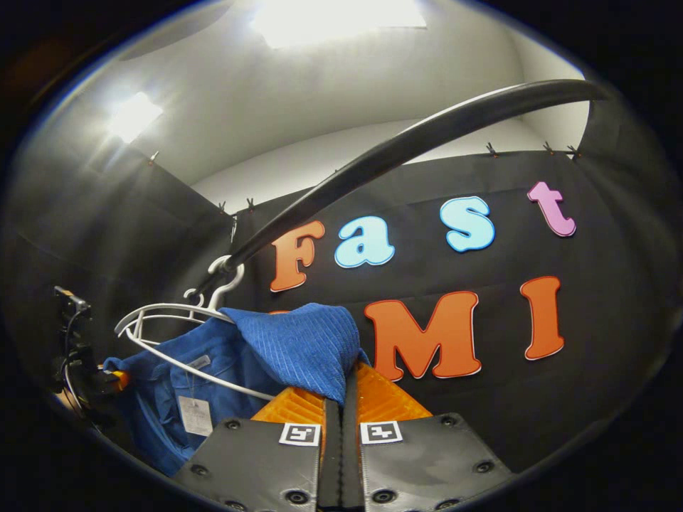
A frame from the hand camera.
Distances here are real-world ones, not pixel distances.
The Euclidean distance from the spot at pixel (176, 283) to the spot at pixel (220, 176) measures 162.4 cm.
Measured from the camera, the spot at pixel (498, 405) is 41.6 cm away.
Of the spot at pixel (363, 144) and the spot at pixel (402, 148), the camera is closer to the spot at pixel (402, 148).
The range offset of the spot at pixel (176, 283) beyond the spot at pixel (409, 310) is 23.4 cm.
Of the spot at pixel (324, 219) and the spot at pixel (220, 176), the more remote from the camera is the spot at pixel (220, 176).
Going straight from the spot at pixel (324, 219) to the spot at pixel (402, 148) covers 91.2 cm.
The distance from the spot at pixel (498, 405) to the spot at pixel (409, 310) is 49.3 cm.
